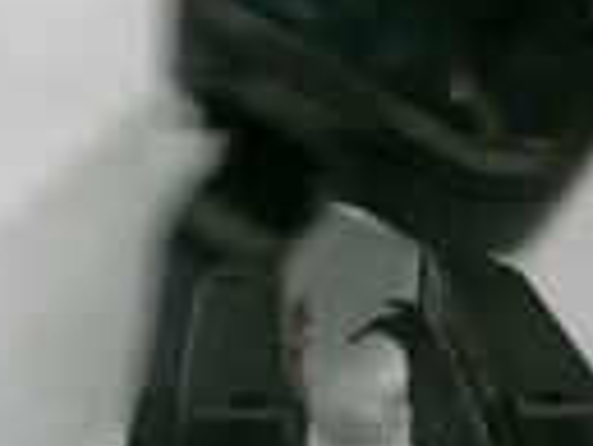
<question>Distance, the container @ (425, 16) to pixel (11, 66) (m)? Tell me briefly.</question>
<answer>Straight-line distance, the container @ (425, 16) to pixel (11, 66): 0.142 meters.</answer>
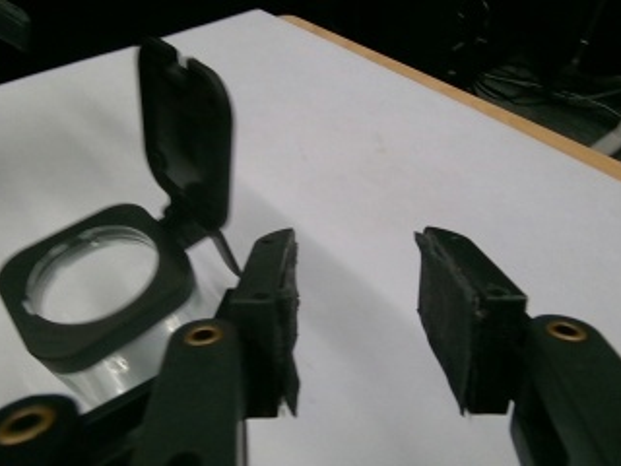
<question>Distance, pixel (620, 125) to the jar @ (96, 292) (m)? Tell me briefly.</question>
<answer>Straight-line distance, pixel (620, 125) to the jar @ (96, 292): 1.740 meters.</answer>
